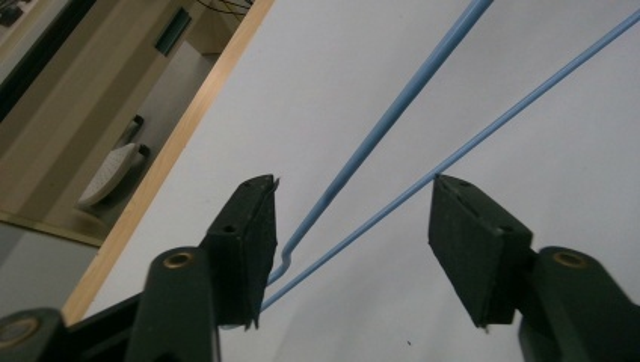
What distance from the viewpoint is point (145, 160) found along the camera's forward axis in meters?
1.693

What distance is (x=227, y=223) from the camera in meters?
0.077

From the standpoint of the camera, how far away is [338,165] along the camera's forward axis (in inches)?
10.64

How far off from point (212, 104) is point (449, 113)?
0.300 meters

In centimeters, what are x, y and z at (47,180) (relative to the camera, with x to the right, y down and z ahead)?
(-93.8, -0.3, 111.6)

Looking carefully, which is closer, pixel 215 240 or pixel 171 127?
pixel 215 240

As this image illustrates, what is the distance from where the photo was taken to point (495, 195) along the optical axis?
0.197 meters

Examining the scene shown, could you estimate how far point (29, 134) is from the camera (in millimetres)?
1059

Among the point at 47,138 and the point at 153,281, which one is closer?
the point at 153,281

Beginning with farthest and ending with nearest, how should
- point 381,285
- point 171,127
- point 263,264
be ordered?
1. point 171,127
2. point 381,285
3. point 263,264

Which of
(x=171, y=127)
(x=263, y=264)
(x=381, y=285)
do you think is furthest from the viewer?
(x=171, y=127)

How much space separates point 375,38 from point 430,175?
0.540 feet

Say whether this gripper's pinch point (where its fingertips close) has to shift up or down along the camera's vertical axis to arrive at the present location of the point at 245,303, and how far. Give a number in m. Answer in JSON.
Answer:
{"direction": "down", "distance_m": 0.022}

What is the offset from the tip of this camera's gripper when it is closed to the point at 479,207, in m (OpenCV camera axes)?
(0.030, -0.001, -0.031)

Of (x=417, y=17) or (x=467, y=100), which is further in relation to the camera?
(x=417, y=17)

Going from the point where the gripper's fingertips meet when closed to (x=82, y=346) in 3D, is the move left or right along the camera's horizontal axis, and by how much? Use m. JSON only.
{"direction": "left", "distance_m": 0.055}

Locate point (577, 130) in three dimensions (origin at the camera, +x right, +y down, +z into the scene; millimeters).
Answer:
(150, -30, 190)

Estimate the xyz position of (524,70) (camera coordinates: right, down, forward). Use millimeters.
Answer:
(140, -76, 223)

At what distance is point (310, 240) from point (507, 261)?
0.621 feet

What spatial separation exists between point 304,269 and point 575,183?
0.584 feet

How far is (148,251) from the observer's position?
1.156 ft

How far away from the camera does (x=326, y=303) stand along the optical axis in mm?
223

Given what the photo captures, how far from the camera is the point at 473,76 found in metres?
0.242

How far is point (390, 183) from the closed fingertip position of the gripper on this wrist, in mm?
132

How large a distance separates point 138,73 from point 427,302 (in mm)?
1441

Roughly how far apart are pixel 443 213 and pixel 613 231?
0.128m

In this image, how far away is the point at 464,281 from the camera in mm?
86
